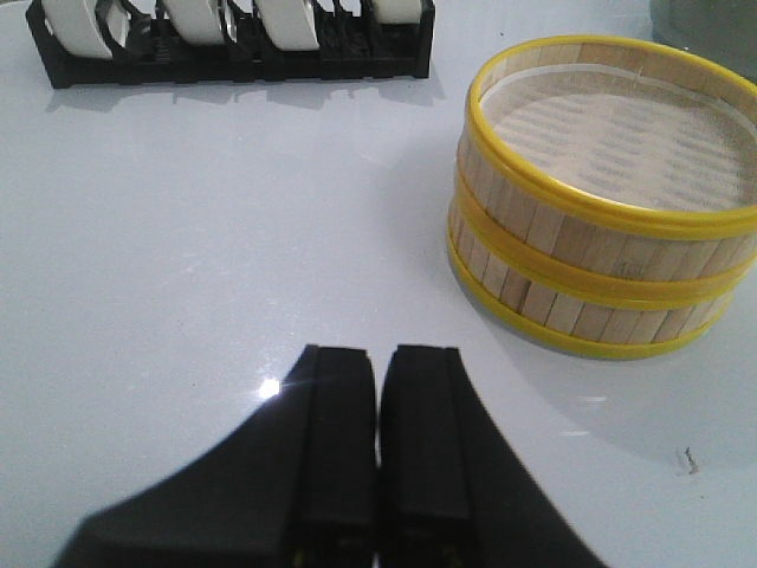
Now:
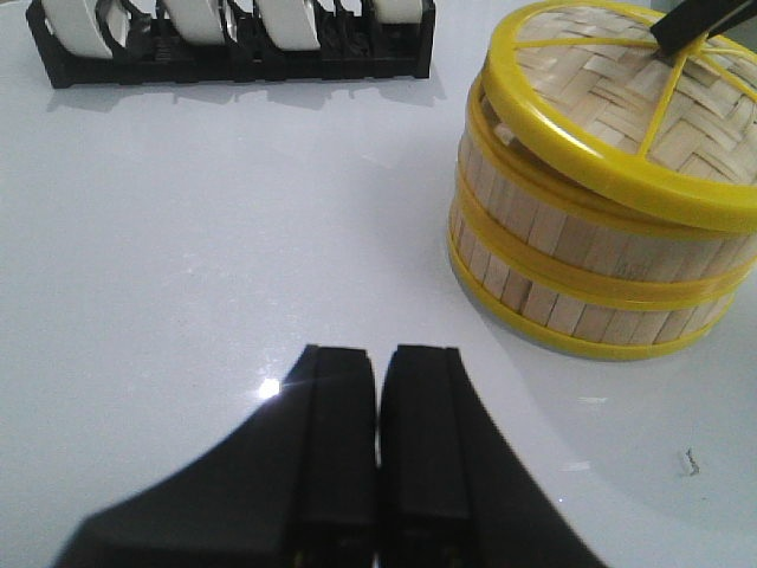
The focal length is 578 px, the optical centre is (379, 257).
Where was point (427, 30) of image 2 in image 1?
[426, 30]
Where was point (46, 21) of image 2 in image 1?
[46, 22]
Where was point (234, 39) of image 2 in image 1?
[234, 40]
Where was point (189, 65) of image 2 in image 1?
[189, 65]
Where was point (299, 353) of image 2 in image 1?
[299, 352]
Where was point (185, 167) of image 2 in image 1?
[184, 167]
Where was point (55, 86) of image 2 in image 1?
[54, 86]
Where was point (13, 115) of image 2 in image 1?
[13, 115]
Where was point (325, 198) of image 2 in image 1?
[325, 197]
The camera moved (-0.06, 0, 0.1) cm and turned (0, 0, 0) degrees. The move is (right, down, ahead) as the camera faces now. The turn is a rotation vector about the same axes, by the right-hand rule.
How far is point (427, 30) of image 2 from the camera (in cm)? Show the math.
In image 1: (426, 30)
Lens distortion: small
Without the rotation = (426, 30) rotated by (0, 0, 0) degrees = (426, 30)
Shift in x = 426 - 427 = -1 px, too small to triangulate
Estimated depth ≈ 62.4 cm
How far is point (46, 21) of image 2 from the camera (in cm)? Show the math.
In image 1: (46, 22)
Lens distortion: small
Without the rotation = (46, 22) rotated by (0, 0, 0) degrees = (46, 22)
Shift in y = 22 - 21 = 1 px, too small to triangulate
Estimated depth ≈ 57.3 cm
